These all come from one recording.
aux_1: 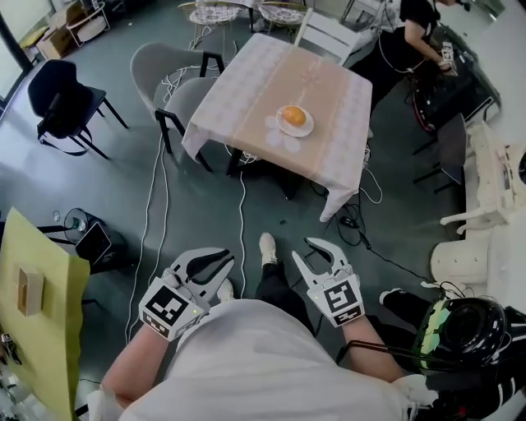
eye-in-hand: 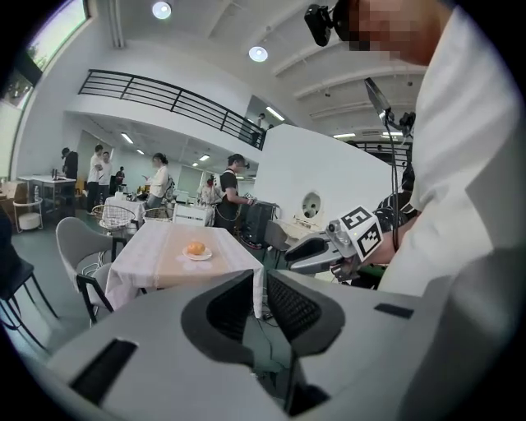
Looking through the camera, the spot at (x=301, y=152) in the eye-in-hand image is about 9.8ft away.
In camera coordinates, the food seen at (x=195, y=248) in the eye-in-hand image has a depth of 1.8ft.
